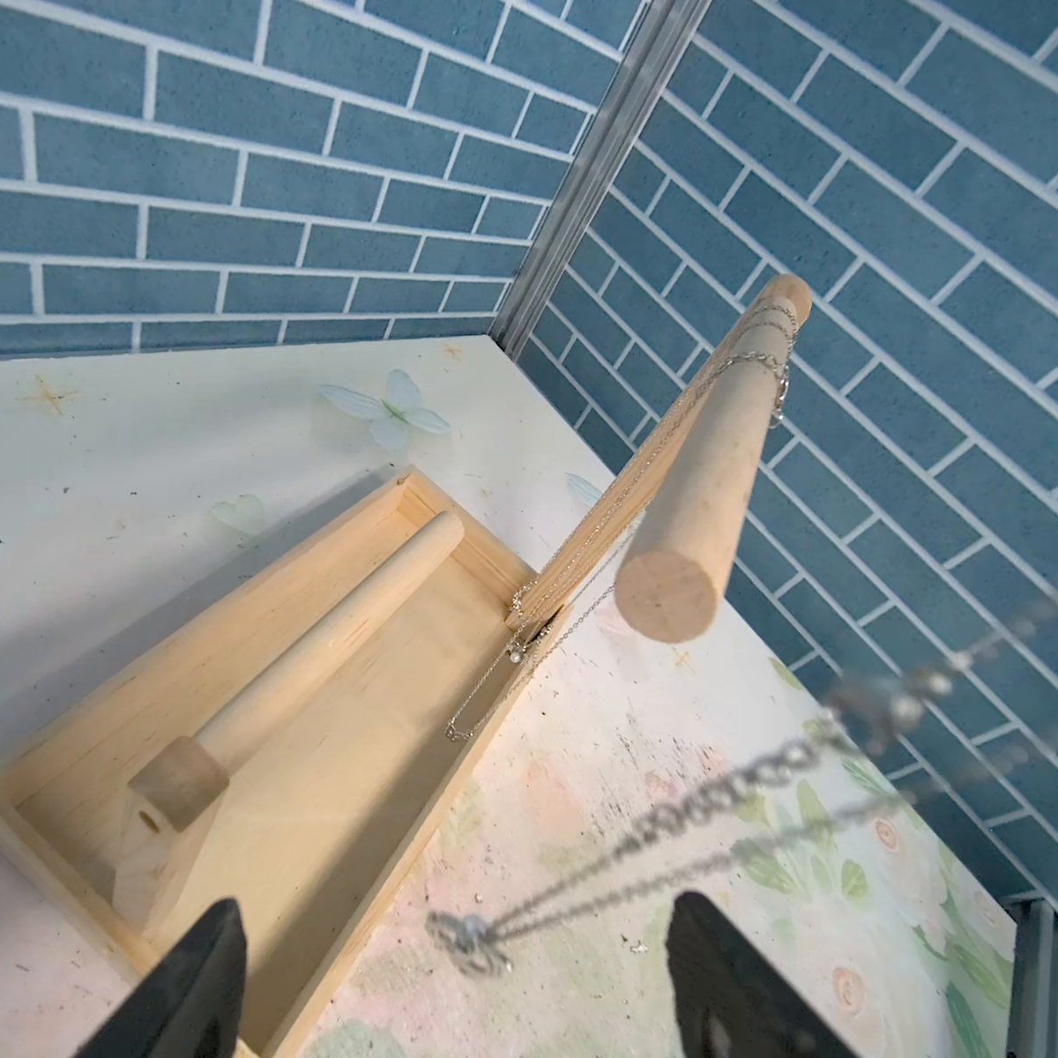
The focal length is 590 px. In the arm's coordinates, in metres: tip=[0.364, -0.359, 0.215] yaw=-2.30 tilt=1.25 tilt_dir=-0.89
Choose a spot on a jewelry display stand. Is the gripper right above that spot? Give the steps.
Jewelry display stand: at (363, 715)
Where the gripper would land: (233, 1051)
Error right in the image ≈ 0.035 m
Error up in the image ≈ 0.143 m
Image right, in the arm's axes = (cos(yaw), sin(yaw)) = (cos(-2.30), sin(-2.30)) = (-0.666, -0.746)
Image up, in the arm's axes = (-sin(yaw), cos(yaw)) = (0.746, -0.666)
Move = error right * image right + error up * image up = 0.035 * (-0.666, -0.746) + 0.143 * (0.746, -0.666) = (0.083, -0.121) m
Target = tip + move = (0.364, -0.359) + (0.083, -0.121) = (0.447, -0.480) m
Distance to move = sqrt(0.083^2 + (-0.121)^2) = 0.147 m
Lined up (within 0.02 m)? 0.147 >= 0.02, so no
